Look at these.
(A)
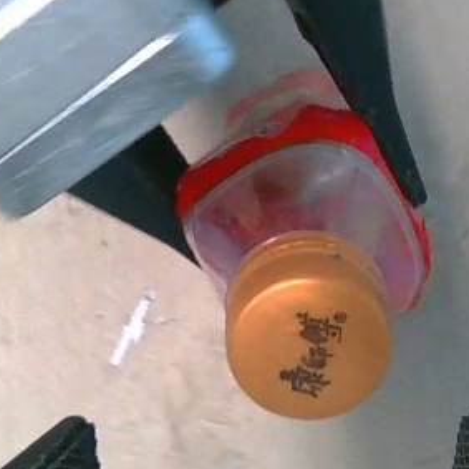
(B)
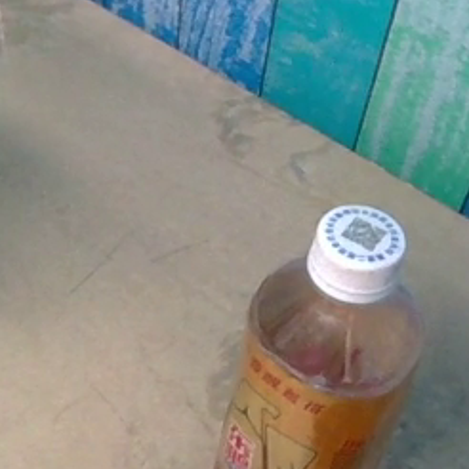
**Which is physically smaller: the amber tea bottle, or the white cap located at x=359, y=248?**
white cap

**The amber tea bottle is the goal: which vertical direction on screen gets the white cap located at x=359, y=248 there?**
down

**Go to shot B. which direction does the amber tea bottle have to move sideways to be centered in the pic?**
left

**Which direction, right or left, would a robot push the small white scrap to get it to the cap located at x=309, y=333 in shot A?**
right

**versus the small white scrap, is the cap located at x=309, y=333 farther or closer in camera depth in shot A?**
closer

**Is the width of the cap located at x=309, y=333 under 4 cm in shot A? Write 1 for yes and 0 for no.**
1

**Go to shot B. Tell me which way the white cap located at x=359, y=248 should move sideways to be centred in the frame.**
left

